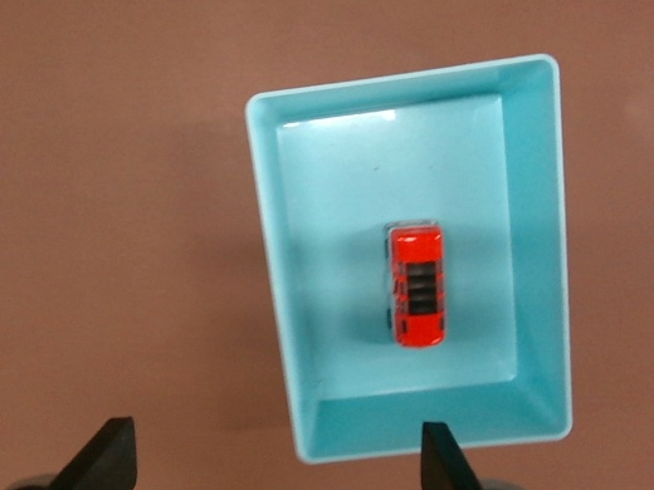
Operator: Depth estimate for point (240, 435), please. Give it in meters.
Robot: 0.531 meters.
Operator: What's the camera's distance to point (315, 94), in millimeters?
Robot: 399 millimeters.
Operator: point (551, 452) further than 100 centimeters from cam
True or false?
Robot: False.
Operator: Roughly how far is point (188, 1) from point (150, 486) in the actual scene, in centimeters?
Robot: 52.2 centimeters.
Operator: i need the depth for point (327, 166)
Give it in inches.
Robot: 19.2 inches.
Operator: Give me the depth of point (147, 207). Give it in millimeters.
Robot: 497 millimeters.
